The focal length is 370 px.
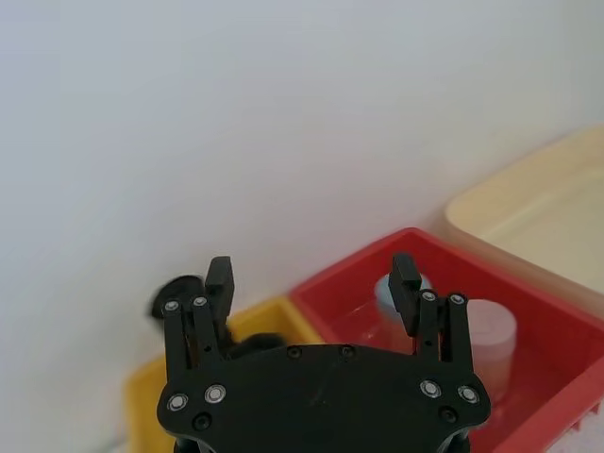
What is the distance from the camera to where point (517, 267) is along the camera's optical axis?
0.34 meters

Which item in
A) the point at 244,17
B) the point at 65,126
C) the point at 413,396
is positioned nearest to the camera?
the point at 413,396

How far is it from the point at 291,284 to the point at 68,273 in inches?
8.33

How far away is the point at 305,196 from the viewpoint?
386 mm

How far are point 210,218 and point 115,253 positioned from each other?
0.279ft

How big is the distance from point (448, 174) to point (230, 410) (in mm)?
429

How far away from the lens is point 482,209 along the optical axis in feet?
1.56

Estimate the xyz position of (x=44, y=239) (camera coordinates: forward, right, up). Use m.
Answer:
(0.283, -0.199, -0.014)

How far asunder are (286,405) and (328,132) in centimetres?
31.0

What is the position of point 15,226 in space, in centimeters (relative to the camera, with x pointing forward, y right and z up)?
(27.1, -21.2, -0.5)

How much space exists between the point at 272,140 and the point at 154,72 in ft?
0.38

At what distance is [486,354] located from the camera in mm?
277

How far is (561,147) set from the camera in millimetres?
521

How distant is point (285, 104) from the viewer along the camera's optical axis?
1.146ft

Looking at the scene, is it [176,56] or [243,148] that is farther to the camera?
[243,148]

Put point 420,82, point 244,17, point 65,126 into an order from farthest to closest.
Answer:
point 420,82
point 244,17
point 65,126

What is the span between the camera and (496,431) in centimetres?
29.1

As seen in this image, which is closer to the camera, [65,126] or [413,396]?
[413,396]

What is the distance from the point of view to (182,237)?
33.7 cm

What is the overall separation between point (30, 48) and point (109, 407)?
0.31 meters

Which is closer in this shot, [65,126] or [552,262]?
[65,126]

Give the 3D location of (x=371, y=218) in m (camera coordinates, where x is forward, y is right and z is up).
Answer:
(0.433, 0.079, 0.003)

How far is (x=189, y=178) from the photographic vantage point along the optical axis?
0.32 metres
